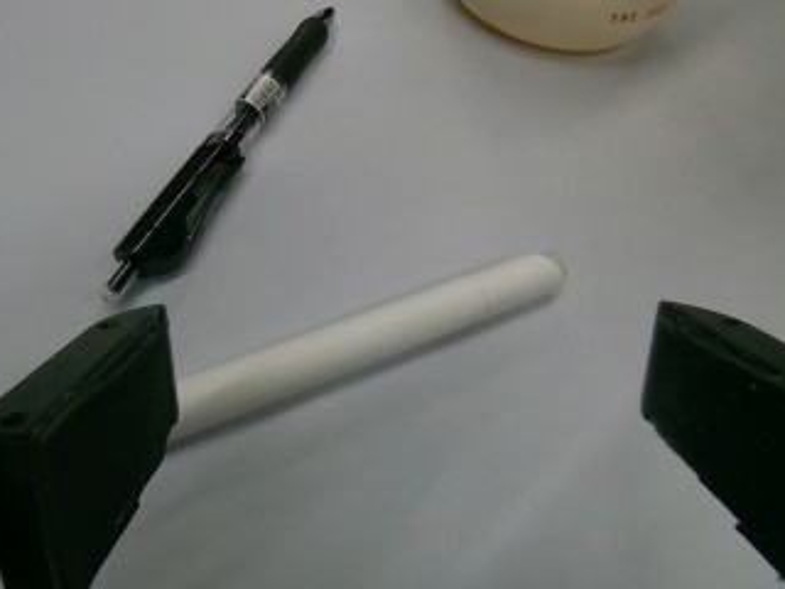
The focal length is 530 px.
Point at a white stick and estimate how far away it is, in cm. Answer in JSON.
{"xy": [300, 361], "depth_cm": 12.9}
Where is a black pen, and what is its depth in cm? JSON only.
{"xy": [153, 251], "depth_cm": 14.1}
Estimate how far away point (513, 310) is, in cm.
15.3
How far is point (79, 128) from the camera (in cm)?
17.3
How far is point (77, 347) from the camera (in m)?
0.076
